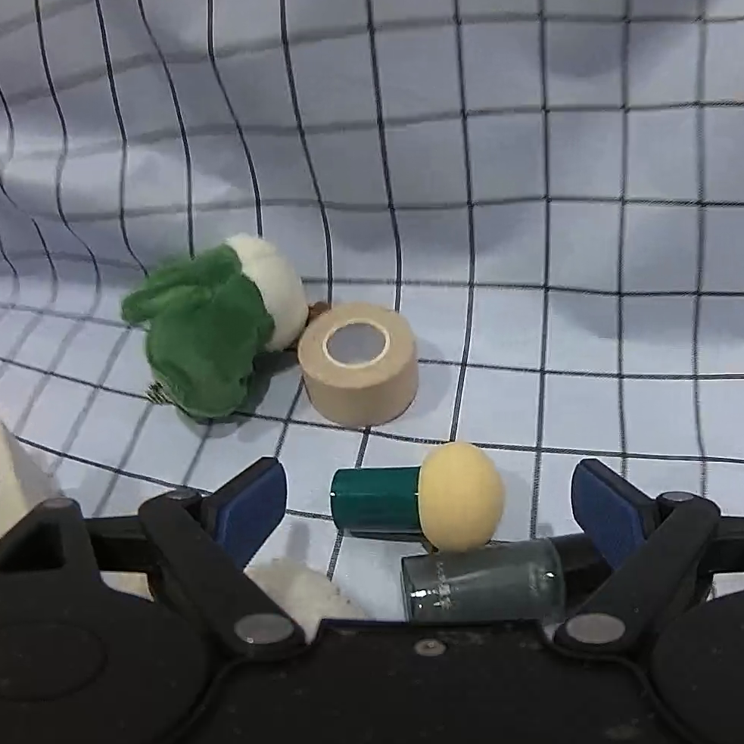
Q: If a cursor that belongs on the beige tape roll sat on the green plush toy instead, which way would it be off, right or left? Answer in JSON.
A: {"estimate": "left"}
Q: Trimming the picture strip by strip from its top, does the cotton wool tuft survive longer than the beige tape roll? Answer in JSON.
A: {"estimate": "yes"}
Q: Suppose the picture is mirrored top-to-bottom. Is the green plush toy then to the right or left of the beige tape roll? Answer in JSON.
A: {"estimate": "left"}
